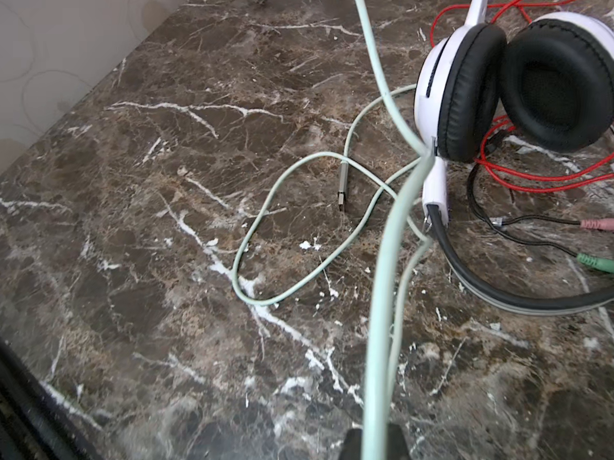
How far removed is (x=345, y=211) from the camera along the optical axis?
1.089 feet

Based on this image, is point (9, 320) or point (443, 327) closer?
point (443, 327)

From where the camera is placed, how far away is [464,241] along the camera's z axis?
0.886ft

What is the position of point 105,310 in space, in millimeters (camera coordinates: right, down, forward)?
(-191, 76, 383)

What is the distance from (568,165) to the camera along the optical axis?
10.46 inches

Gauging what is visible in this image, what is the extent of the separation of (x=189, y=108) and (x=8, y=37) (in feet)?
1.000

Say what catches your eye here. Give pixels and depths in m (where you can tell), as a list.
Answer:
- pale green cable (378,290)
- white-and-black headphones (523,87): 0.269 m

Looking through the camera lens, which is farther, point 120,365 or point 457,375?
point 120,365

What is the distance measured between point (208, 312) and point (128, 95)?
39.8 centimetres

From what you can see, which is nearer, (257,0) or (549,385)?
(549,385)

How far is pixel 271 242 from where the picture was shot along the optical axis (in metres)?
0.347

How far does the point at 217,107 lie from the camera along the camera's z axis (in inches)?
19.41

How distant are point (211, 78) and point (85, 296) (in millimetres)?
307

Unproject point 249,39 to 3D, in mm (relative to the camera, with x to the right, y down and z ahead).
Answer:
(-78, -264, 554)

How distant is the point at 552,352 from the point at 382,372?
0.655 feet

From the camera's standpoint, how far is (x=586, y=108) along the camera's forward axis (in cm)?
21.8

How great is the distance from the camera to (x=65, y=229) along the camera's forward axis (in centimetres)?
47.3

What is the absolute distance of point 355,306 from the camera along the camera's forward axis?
280 millimetres
